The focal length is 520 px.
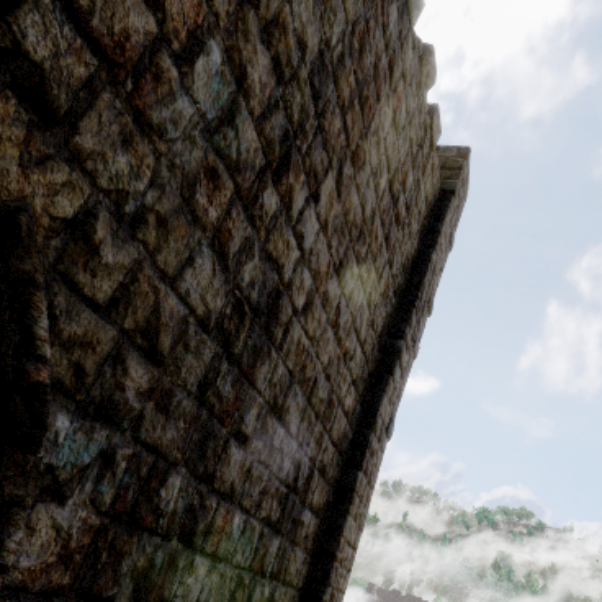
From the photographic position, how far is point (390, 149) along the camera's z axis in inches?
283

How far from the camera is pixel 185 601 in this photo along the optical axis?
4087mm

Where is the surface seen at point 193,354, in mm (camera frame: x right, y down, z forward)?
(-766, 395, 3793)

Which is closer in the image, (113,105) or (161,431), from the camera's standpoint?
(113,105)

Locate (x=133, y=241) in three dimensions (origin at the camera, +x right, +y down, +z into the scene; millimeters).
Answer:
(-948, -326, 3083)

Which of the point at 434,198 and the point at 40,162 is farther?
the point at 434,198

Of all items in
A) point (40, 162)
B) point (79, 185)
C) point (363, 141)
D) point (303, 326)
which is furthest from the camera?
point (363, 141)

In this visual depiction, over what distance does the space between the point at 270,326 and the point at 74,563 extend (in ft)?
8.18

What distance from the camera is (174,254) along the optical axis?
11.3 ft

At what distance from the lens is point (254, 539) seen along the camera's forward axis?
5139 millimetres

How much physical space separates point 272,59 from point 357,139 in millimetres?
2092

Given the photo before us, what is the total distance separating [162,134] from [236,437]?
99.7 inches

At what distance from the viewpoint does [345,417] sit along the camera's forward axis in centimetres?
745

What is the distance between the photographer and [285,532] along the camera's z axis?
232 inches

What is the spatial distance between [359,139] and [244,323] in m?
2.86

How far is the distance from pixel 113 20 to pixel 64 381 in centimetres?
180

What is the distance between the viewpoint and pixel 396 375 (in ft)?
28.3

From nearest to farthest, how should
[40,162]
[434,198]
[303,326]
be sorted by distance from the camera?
[40,162], [303,326], [434,198]

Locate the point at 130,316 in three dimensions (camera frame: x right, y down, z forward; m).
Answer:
(-1.00, 0.10, 3.15)

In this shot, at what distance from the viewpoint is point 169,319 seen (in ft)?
11.4

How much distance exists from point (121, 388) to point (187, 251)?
0.99 m

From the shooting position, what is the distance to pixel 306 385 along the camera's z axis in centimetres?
585

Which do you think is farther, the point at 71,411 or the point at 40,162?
the point at 71,411
